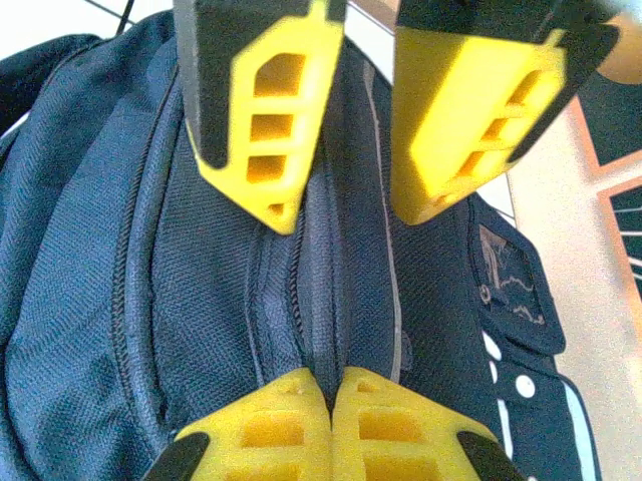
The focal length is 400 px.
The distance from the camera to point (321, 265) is 9.6 centimeters.
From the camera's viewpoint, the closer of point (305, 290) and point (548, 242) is point (305, 290).
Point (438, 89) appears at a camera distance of 10.8 centimeters.
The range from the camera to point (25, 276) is 10.9 centimeters.
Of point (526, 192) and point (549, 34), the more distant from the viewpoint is point (526, 192).
